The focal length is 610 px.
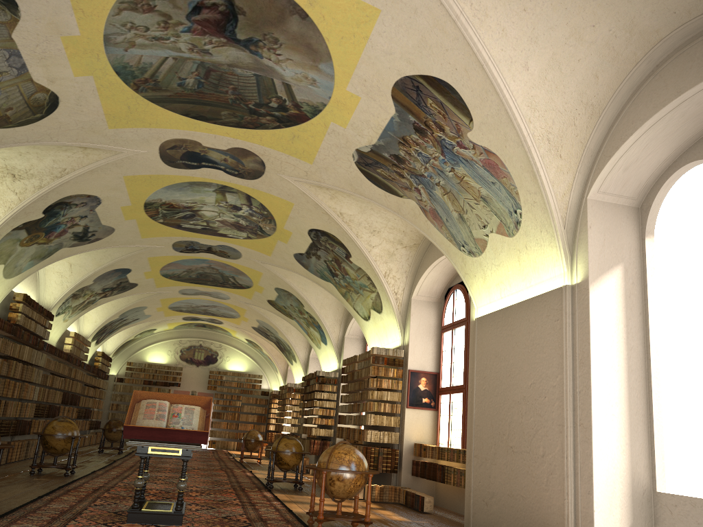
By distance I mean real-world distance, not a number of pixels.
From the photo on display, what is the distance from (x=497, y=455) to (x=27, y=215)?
12.1m

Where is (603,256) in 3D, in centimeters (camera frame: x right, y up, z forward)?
(370, 27, 893)

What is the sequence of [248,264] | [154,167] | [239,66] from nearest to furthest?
[239,66] < [154,167] < [248,264]

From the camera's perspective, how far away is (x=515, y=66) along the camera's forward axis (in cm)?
825

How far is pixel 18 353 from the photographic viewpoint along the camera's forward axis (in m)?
18.0

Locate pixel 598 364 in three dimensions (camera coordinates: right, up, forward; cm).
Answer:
(346, -124, 850)

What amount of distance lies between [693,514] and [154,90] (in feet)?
35.4

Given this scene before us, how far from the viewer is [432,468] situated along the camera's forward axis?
14.1m

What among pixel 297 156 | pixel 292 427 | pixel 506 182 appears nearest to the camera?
pixel 506 182

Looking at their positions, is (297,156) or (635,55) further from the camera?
(297,156)

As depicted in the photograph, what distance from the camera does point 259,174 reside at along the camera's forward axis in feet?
48.0

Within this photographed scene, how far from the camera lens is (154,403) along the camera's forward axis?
960 cm

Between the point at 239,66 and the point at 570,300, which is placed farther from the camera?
the point at 239,66

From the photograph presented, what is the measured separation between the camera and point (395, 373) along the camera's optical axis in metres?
15.9

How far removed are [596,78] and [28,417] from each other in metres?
22.0

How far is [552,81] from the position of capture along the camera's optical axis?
329 inches

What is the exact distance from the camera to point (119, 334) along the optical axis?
3632 centimetres

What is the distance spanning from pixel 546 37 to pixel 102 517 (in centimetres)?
945

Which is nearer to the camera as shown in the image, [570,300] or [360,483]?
[570,300]

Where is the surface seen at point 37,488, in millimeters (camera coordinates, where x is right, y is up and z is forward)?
(-6408, -4339, 12419)

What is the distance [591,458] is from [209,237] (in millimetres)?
14842

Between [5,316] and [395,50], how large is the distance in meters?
15.3

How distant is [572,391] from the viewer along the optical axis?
8755mm
